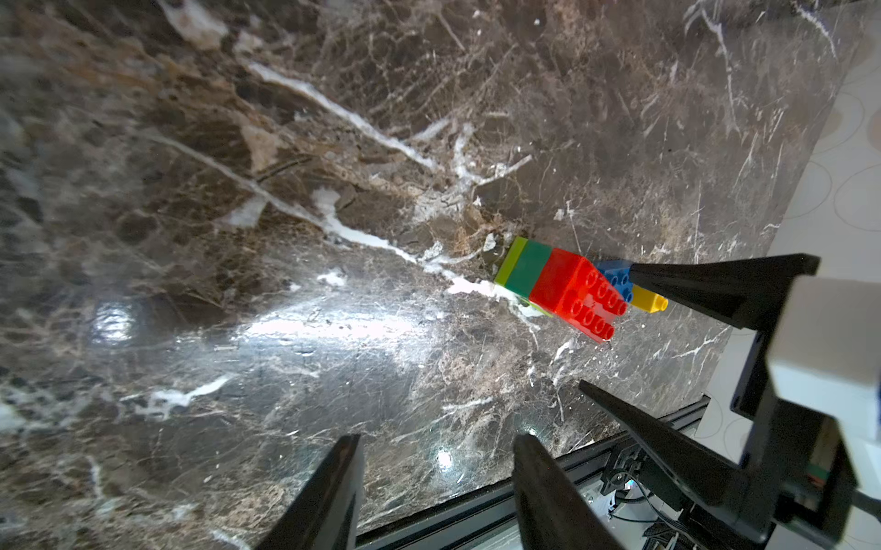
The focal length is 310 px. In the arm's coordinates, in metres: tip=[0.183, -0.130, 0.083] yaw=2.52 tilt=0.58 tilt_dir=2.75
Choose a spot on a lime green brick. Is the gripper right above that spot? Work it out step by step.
Lime green brick: pixel (521, 241)
Going straight down, the gripper lands at: (355, 336)
Error right in the image ≈ 0.106 m
Error up in the image ≈ 0.034 m
Image right, in the arm's axes = (cos(yaw), sin(yaw)) = (cos(2.52), sin(2.52)) = (-0.813, 0.582)
Image up, in the arm's axes = (-sin(yaw), cos(yaw)) = (-0.582, -0.813)
Move = error right × image right + error up × image up = 0.106 × (-0.813, 0.582) + 0.034 × (-0.582, -0.813) = (-0.106, 0.034) m
Goal = tip + move = (0.183, -0.130) + (-0.106, 0.034) = (0.077, -0.096) m
Length of the move = √((-0.106)² + 0.034²) = 0.111 m
Lined up (within 0.02 m)? 0.111 ≥ 0.02, so no
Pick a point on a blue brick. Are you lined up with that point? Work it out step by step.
Blue brick: pixel (616, 270)
Going straight down, the gripper lands at: (355, 336)
Error right in the image ≈ 0.203 m
Error up in the image ≈ 0.002 m
Image right, in the arm's axes = (cos(yaw), sin(yaw)) = (cos(2.52), sin(2.52)) = (-0.813, 0.582)
Image up, in the arm's axes = (-sin(yaw), cos(yaw)) = (-0.582, -0.813)
Move = error right × image right + error up × image up = 0.203 × (-0.813, 0.582) + 0.002 × (-0.582, -0.813) = (-0.166, 0.117) m
Goal = tip + move = (0.183, -0.130) + (-0.166, 0.117) = (0.017, -0.013) m
Length of the move = √((-0.166)² + 0.117²) = 0.203 m
Lined up (within 0.02 m)? 0.203 ≥ 0.02, so no
